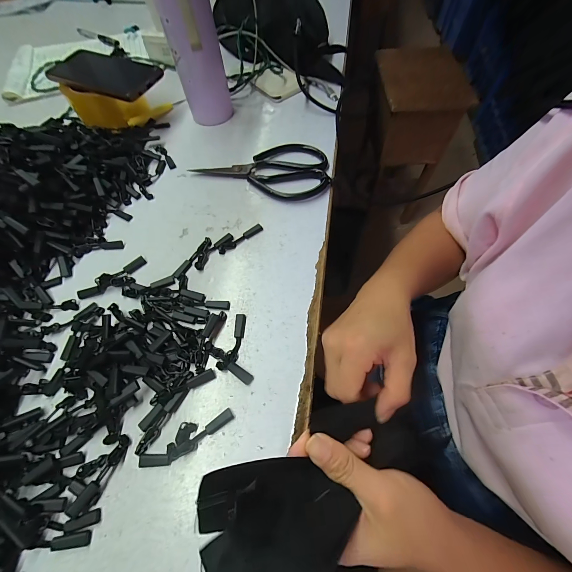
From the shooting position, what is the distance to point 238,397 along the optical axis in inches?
9.37

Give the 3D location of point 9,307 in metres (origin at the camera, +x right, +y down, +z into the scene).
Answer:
(-0.286, 0.022, 0.279)

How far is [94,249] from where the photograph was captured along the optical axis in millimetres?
316

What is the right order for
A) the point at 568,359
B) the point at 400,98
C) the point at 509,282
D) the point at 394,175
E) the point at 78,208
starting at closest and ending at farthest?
the point at 568,359 < the point at 509,282 < the point at 78,208 < the point at 400,98 < the point at 394,175

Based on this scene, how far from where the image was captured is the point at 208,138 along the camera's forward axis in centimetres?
40.2

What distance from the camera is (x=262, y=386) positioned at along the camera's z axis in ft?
0.794

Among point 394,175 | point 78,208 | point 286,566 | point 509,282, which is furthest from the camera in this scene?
point 394,175

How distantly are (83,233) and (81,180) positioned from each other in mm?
61

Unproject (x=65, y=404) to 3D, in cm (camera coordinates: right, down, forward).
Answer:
(-19.3, 10.3, 23.6)

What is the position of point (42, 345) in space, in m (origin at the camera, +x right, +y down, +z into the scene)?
(-0.236, 0.058, 0.262)

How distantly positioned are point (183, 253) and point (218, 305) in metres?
0.082

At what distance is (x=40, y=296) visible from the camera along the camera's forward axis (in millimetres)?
286

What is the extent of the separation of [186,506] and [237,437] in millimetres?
57

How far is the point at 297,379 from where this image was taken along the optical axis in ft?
0.796

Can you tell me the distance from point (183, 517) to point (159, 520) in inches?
0.70

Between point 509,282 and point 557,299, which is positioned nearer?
point 557,299

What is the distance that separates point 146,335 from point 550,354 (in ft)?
1.057

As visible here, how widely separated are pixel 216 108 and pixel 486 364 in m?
0.462

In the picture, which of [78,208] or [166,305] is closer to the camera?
[166,305]

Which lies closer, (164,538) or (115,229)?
(164,538)

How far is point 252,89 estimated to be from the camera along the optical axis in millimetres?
450

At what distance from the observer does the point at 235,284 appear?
0.290 m

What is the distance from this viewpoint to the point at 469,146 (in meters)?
1.505
